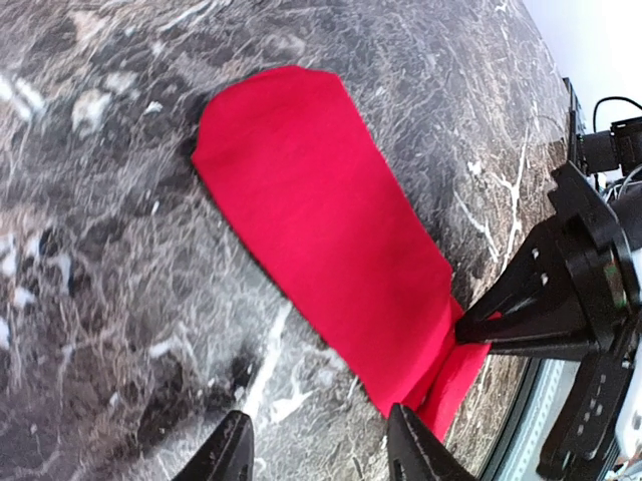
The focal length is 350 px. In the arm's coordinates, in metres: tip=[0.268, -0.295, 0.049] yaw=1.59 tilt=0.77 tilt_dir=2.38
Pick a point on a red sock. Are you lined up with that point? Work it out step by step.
Red sock: at (288, 160)
Spot straight below the gripper: (263, 389)
Error right in the picture ≈ 0.009 m
Error up in the picture ≈ 0.087 m
Picture right, in the arm's axes = (cos(yaw), sin(yaw)) = (cos(1.59), sin(1.59)) = (-0.019, 1.000)
Picture up, in the arm's axes = (-sin(yaw), cos(yaw)) = (-1.000, -0.019)
Move = error right · picture right + error up · picture up = 0.009 · (-0.019, 1.000) + 0.087 · (-1.000, -0.019) = (-0.087, 0.007) m
New position = tip + move = (0.268, -0.295) + (-0.087, 0.007) = (0.181, -0.288) m
Distance to move = √((-0.087)² + 0.007²) = 0.087 m
Lined up (within 0.02 m)? 0.087 ≥ 0.02, so no
